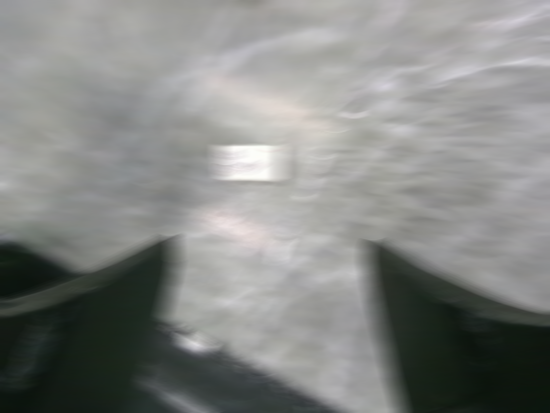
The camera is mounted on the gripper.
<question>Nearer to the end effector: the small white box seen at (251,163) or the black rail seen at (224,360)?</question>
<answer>The small white box.</answer>
